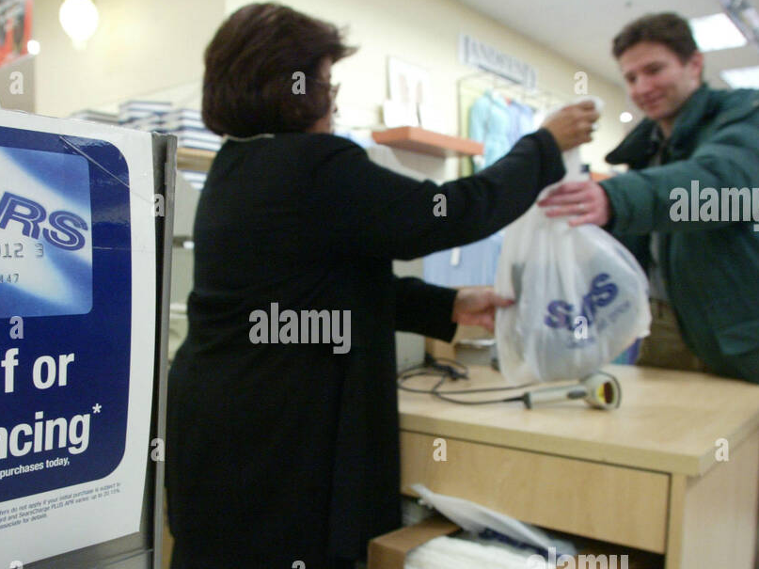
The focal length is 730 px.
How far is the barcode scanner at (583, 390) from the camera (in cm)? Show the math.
Edge pixels: (522, 396), (621, 396)
Physical span ≈ 18.3 cm
Span in pixels = 621 − 522 = 99 px
Distance from the camera = focal length × physical span ÷ span in pixels = 730 × 18.3 ÷ 99 = 134.9 cm
